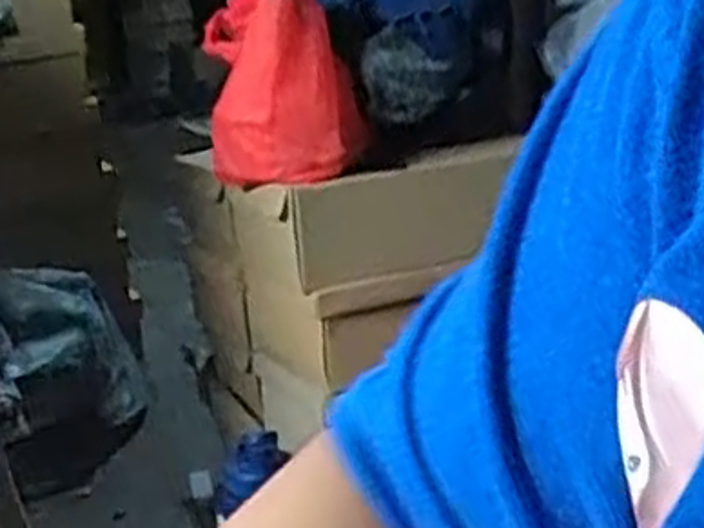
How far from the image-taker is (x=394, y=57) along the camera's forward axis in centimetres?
115.1

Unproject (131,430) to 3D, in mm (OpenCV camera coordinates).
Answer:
(-339, 257, 1762)

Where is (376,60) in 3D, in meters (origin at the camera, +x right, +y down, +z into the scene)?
(0.025, -0.204, 1.153)

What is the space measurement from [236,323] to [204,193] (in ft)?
0.534

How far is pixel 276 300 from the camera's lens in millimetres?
1178

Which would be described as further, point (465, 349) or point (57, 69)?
point (57, 69)

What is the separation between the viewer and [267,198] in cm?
110.4

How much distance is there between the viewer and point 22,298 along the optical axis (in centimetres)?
156.2

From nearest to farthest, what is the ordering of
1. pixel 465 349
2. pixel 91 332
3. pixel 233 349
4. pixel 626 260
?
pixel 626 260
pixel 465 349
pixel 233 349
pixel 91 332

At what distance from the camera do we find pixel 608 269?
0.227 metres

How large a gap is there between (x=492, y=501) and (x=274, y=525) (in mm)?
63

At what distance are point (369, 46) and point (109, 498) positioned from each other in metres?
0.808

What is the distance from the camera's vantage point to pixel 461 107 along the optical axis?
1211mm

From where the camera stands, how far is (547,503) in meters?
0.264

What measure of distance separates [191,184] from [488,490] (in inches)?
39.82

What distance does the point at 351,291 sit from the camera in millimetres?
1093

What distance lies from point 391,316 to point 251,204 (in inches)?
7.01

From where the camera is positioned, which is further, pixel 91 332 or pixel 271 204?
pixel 91 332

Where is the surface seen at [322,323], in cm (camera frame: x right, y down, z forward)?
(-2.8, 5.7, 108.4)

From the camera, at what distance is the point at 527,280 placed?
261 mm

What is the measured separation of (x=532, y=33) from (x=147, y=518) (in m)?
0.796

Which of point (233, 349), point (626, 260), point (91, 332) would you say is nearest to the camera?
point (626, 260)
